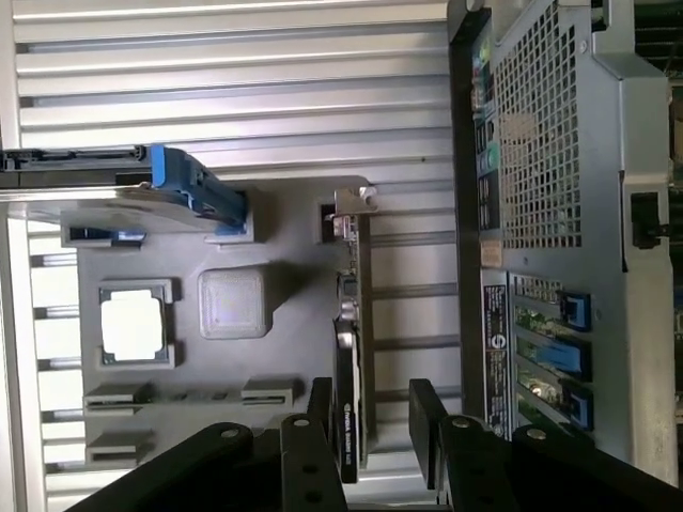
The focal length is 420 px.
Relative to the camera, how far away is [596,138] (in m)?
0.159

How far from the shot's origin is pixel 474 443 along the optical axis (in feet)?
0.312

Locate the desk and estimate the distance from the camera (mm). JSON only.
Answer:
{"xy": [214, 87], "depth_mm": 318}

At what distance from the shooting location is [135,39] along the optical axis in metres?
0.320

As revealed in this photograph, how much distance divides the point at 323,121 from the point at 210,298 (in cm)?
19.3

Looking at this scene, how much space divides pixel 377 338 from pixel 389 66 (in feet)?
0.670

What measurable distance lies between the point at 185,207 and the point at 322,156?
147 millimetres

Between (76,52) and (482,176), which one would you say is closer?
(482,176)

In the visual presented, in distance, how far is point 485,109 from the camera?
0.910 feet

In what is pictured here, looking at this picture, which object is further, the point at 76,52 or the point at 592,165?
the point at 76,52

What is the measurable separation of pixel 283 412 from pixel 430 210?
0.180 meters

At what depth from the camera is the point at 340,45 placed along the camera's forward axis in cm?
31.6

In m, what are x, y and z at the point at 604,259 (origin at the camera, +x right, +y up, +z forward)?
(0.099, -0.001, 0.157)

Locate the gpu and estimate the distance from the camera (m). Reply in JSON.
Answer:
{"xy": [351, 354], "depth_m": 0.234}

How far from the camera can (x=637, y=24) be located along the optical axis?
0.296 m

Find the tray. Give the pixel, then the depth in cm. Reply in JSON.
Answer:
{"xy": [289, 322], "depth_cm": 31.2}

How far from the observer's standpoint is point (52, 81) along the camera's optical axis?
32.2 cm

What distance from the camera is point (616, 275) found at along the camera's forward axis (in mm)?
150

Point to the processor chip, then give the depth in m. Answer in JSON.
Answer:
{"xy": [133, 324], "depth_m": 0.294}

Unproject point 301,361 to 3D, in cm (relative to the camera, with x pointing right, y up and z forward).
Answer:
(-2.9, -7.9, 31.2)

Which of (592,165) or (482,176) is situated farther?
(482,176)
